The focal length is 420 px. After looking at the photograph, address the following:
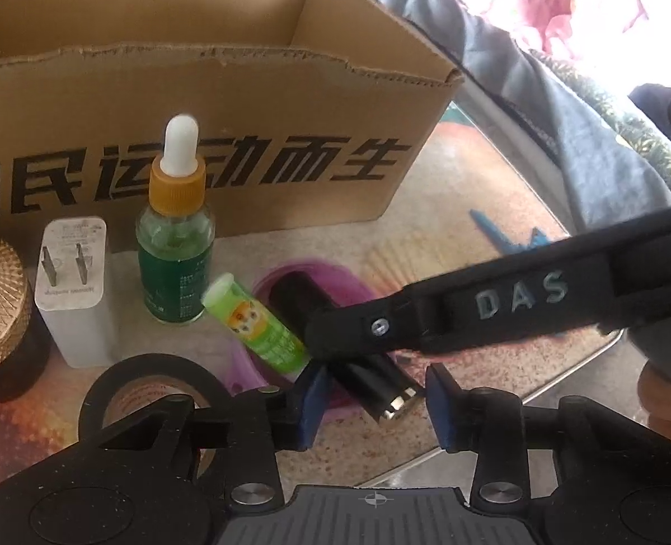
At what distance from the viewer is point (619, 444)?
0.068m

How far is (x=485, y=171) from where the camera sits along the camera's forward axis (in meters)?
0.356

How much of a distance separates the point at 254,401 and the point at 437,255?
18.9 cm

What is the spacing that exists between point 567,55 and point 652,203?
412mm

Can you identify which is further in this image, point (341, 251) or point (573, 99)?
point (573, 99)

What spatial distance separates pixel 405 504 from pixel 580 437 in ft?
0.134

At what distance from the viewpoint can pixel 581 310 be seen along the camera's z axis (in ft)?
0.238

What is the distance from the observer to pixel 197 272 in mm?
156

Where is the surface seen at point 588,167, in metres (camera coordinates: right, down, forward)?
(0.263, -0.112, 0.373)

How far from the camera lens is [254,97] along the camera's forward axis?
14.9 cm

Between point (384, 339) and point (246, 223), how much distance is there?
0.119 meters

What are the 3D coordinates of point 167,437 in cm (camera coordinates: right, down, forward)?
(-3.6, 3.4, 7.8)

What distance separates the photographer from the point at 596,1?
53.3 centimetres

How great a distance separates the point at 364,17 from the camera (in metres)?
0.238

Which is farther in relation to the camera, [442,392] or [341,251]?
[341,251]

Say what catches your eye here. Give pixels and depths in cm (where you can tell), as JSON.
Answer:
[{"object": "white charger plug", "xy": [75, 292], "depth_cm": 12.4}, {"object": "open cardboard box", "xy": [209, 90], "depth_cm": 13.8}, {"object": "green tube", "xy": [259, 325], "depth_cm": 14.8}, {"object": "black tape roll", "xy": [147, 381], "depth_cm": 14.6}, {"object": "black cylinder", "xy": [371, 381], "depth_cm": 14.2}, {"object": "purple dish", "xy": [343, 280]}]

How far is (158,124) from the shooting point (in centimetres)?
14.1

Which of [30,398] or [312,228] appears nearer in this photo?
[30,398]
